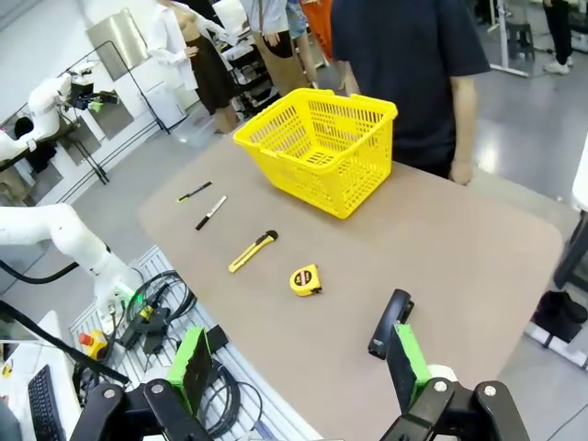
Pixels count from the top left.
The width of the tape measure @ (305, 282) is 2.3 inches.
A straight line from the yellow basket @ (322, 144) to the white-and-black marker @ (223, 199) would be 13.2 inches long.
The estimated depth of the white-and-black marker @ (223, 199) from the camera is 38.7 inches.
